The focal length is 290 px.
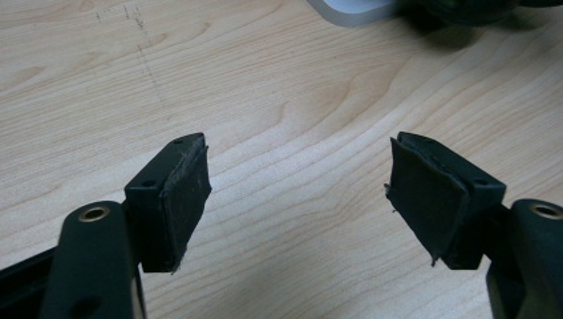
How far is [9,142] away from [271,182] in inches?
5.94

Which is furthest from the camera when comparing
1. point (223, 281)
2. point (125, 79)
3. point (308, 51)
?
point (308, 51)

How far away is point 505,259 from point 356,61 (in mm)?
175

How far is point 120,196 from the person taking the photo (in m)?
0.152

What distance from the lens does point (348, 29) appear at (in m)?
0.230

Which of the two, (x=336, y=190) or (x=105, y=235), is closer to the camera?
(x=105, y=235)

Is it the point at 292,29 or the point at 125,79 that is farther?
the point at 292,29

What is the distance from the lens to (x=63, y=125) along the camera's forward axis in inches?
6.73

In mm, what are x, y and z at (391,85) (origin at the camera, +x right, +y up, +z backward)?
(77, 52, -203)

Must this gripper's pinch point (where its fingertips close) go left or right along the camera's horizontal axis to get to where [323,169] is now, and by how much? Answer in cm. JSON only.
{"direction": "right", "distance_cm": 1.9}

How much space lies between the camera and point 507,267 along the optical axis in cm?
6.6

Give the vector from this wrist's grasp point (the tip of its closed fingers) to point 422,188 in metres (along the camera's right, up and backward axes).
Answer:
(0.038, -0.013, 0.021)

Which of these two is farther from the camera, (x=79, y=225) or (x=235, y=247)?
(x=235, y=247)

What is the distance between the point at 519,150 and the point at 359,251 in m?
0.130

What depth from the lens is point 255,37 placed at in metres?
0.219

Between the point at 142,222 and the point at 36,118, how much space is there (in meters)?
0.155

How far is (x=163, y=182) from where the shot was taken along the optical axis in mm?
74

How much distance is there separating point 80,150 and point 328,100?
0.503 feet

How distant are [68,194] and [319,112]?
0.150 metres

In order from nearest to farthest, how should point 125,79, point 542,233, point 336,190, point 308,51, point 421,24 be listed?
point 542,233, point 336,190, point 125,79, point 308,51, point 421,24

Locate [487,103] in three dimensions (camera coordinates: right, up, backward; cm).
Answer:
(14.5, 4.0, -20.1)

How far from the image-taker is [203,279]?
0.442 feet

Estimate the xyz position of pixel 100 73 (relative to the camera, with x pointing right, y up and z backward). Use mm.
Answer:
(-122, 58, -192)

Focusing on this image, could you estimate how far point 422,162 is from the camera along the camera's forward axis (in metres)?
0.086

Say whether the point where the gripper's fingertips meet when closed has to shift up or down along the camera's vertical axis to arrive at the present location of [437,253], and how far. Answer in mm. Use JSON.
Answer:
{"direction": "down", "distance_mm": 31}

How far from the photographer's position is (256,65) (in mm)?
205

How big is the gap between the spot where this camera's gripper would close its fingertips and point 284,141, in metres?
0.068
